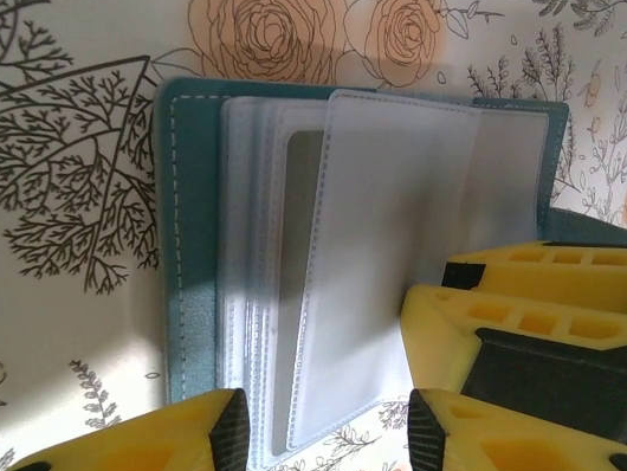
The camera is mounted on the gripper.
the point at (311, 154) depth estimate (inches) = 3.9
the point at (26, 62) compared to the point at (430, 181), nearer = point at (26, 62)
measured depth of the point at (258, 200) (inches) = 3.8
